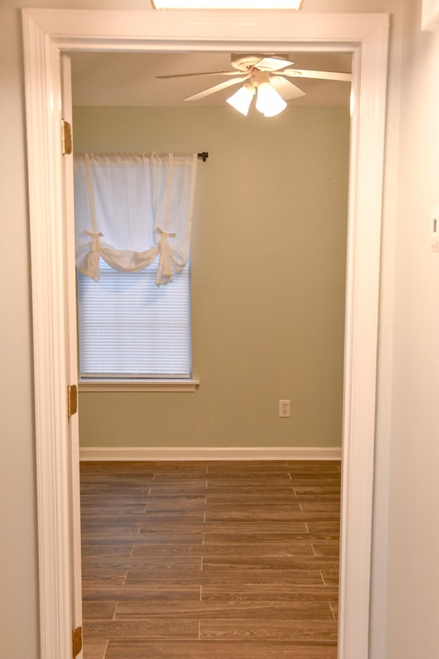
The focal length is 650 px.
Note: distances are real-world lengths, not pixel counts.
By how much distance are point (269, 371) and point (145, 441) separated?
3.51 ft

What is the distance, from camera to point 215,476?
459 cm

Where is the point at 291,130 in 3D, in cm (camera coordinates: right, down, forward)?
(52, -143, 465)

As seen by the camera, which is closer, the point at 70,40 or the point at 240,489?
the point at 70,40

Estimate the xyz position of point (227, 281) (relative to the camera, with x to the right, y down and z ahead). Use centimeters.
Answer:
(6, -36, 477)

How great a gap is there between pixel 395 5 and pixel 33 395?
1592mm

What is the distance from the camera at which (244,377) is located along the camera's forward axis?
4.84 m

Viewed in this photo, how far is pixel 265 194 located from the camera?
470 cm

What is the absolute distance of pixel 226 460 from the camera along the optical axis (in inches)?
193

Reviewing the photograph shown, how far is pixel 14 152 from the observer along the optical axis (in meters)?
1.95

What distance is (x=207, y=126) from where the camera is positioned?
15.2ft

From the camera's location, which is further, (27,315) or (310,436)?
(310,436)

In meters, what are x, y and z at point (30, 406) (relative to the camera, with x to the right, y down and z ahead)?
(-0.59, 0.24, 2.03)

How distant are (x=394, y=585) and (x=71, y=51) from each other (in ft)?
6.25

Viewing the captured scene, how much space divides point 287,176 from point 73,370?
9.89 ft

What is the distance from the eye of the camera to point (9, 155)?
1.95m

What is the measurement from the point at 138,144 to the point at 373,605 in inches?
141

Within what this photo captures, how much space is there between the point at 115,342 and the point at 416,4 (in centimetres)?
348

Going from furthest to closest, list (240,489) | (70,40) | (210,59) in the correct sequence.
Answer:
1. (240,489)
2. (210,59)
3. (70,40)

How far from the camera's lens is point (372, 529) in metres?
2.06

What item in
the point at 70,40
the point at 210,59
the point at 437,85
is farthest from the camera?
the point at 210,59

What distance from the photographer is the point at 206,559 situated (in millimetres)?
3416

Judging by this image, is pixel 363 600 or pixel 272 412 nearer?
pixel 363 600
